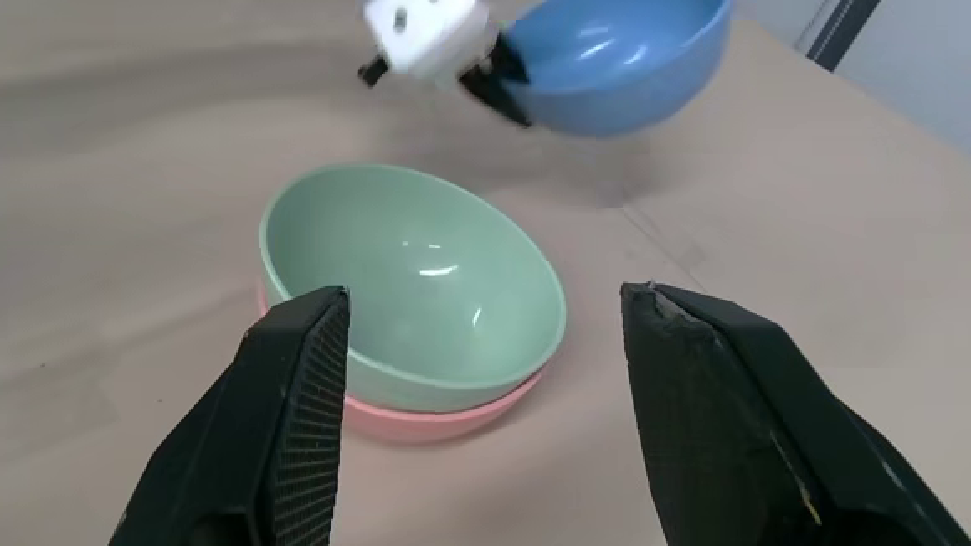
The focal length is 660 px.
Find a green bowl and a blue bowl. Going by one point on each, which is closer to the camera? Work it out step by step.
Green bowl: at (456, 297), depth ≈ 34.7 cm
Blue bowl: at (626, 46), depth ≈ 40.3 cm
Depths: 34.7 < 40.3
Closer to the camera: green bowl
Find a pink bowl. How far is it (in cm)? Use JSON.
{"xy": [377, 422], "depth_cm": 26.7}
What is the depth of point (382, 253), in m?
0.339
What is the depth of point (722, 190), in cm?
48.6
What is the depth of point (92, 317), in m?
0.309
